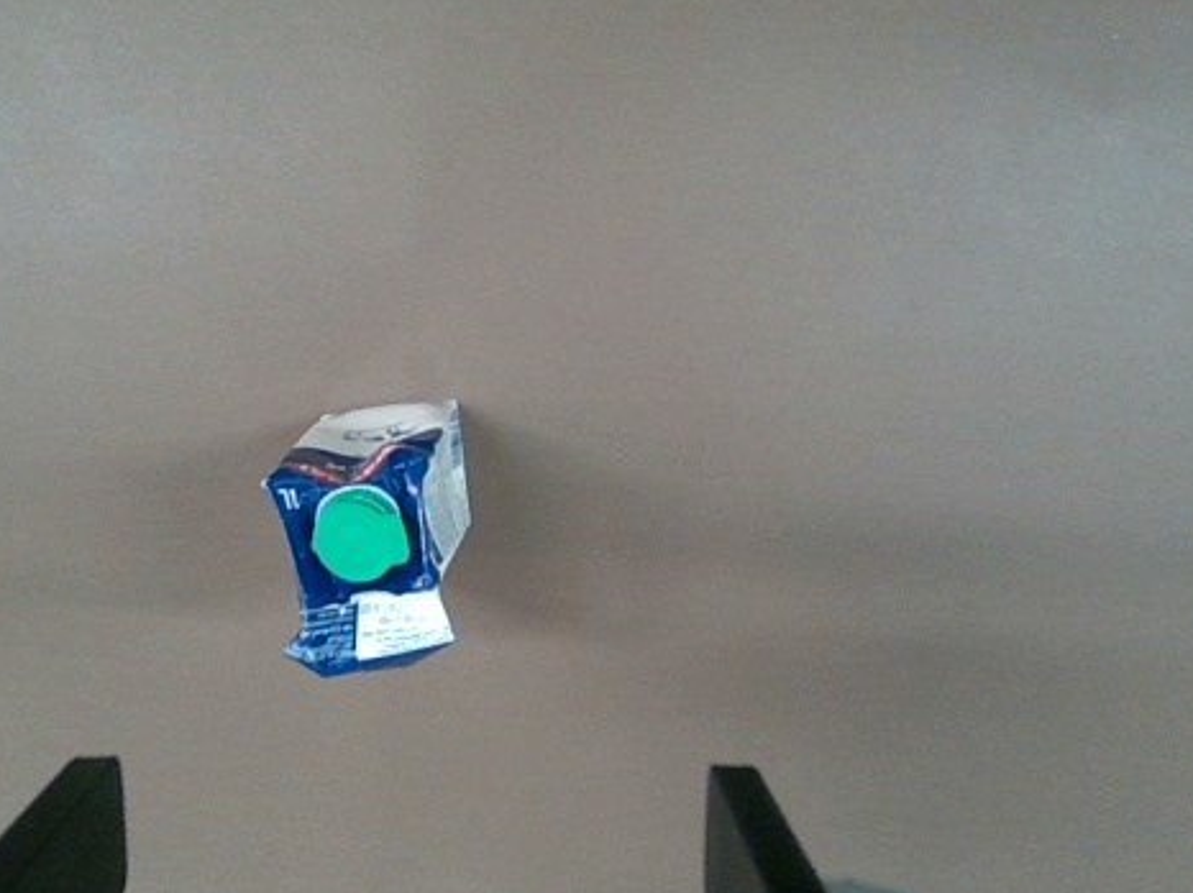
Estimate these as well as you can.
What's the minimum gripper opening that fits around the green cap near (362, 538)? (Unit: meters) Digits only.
0.034
